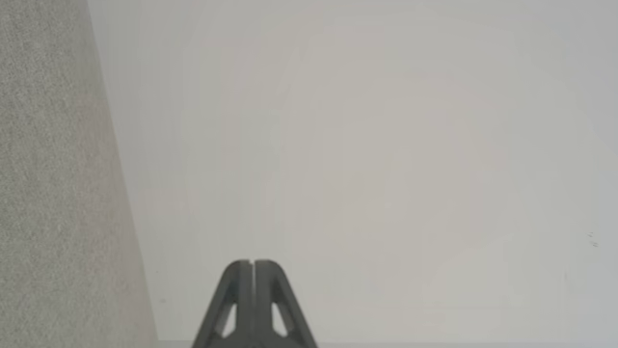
What's the z-distance of the point at x=585, y=219 from the camera?
53.9 centimetres
How far from the camera would you say the point at x=365, y=78 is?
49.5 centimetres
Checking: how far is the point at x=365, y=78 from the point at x=596, y=203?
28.3 centimetres
Would you say the point at x=424, y=198 or the point at x=28, y=307 is farther from the camera?
The point at x=424, y=198
I need to know if the point at x=596, y=203 is closer than 90 centimetres to the camera. Yes or no?
Yes
Looking at this photo, what's the depth of the point at x=413, y=140?
51.6 centimetres
I'd like the distance from the camera to the point at x=215, y=9.
47.0 centimetres
